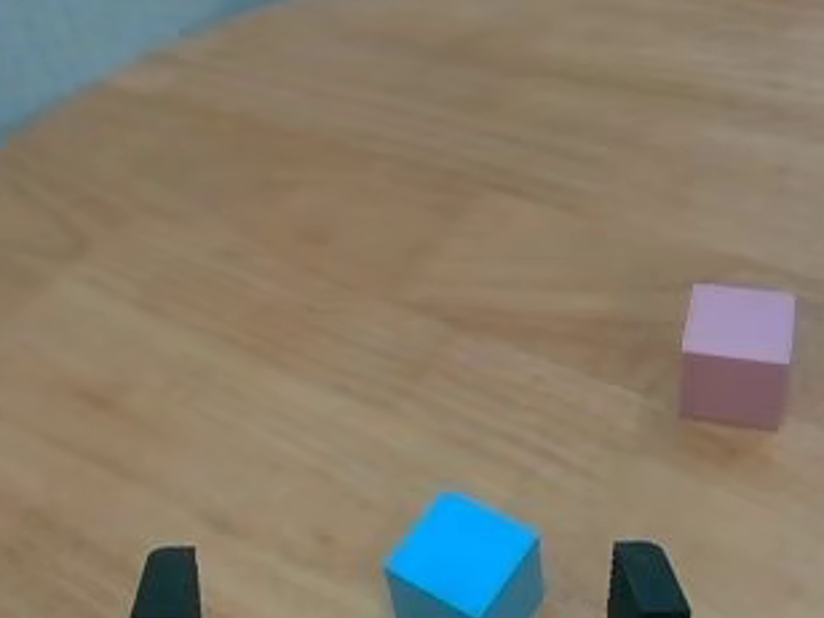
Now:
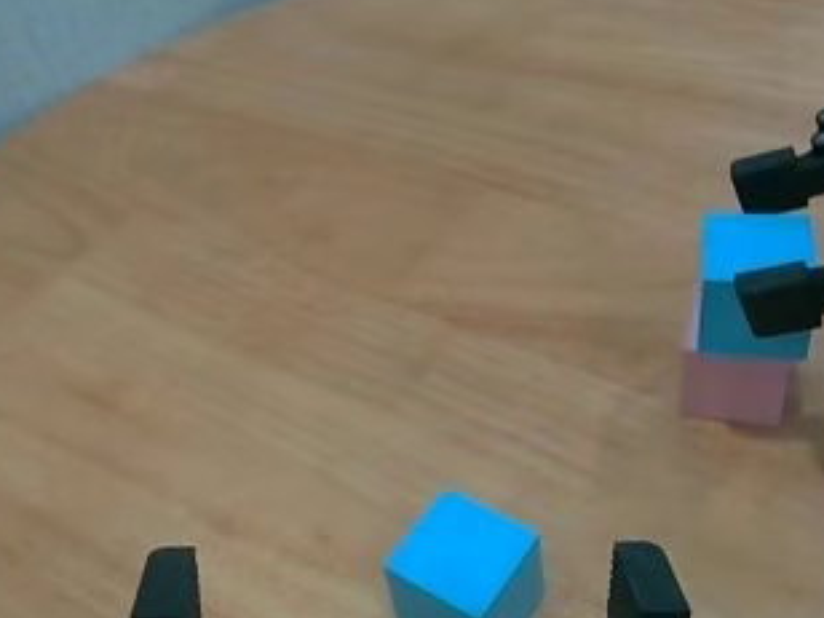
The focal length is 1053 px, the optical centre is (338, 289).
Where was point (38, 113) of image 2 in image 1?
[39, 115]
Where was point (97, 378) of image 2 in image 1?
[98, 379]
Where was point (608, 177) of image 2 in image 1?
[608, 179]
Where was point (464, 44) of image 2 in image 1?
[464, 46]
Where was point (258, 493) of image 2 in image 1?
[258, 494]
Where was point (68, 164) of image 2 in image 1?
[69, 166]
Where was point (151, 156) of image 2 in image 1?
[152, 158]
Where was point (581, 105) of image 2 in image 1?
[581, 107]
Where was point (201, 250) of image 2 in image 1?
[202, 251]
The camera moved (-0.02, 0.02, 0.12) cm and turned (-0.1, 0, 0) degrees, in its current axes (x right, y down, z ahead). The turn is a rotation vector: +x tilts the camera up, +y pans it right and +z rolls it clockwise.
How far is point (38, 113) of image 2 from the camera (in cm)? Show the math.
Match in image 1: (39, 115)
Lens distortion: small
Corrected for the turn = (39, 115) rotated by (0.1, 0, 0) degrees = (39, 113)
Shift in x = 39 − 38 = 1 px, too small to triangulate
Depth ≈ 54.4 cm
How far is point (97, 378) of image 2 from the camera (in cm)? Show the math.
Match in image 1: (98, 379)
Lens distortion: small
Corrected for the turn = (98, 379) rotated by (0.1, 0, 0) degrees = (98, 377)
Shift in x = 98 − 97 = 1 px, too small to triangulate
Depth ≈ 38.7 cm
